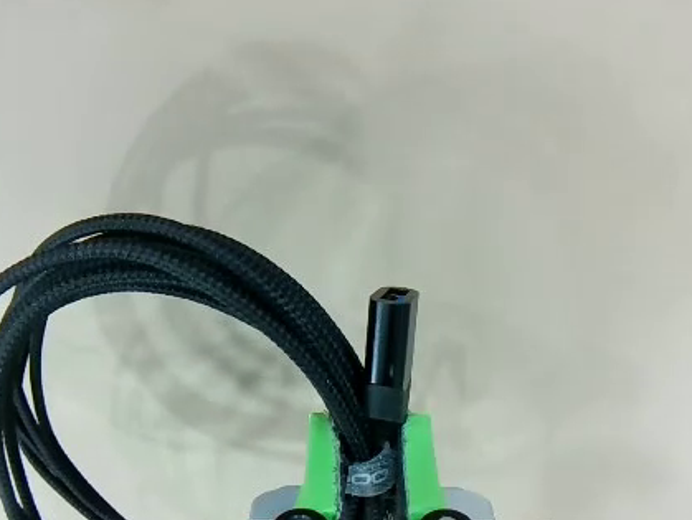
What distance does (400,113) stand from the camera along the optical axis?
0.619 ft

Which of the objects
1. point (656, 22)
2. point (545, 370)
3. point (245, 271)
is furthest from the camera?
point (545, 370)

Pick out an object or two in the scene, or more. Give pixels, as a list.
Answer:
- coiled cable (114, 382)

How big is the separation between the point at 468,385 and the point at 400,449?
0.274ft

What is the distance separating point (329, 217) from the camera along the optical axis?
0.200m

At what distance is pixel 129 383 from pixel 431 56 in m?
0.169

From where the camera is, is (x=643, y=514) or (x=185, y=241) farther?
(x=643, y=514)

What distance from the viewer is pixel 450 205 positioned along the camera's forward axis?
194 mm

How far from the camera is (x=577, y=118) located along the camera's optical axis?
0.594 ft

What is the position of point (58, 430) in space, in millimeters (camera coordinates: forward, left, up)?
(241, 131, -75)

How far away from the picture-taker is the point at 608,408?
0.670ft

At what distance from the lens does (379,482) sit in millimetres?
138

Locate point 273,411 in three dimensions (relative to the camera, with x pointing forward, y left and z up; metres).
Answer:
(0.223, 0.028, -0.058)

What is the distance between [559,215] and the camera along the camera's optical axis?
19.0cm

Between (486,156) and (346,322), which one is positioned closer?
(486,156)

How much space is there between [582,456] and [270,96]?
0.176 m

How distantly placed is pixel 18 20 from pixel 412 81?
0.500ft

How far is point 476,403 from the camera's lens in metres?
0.211
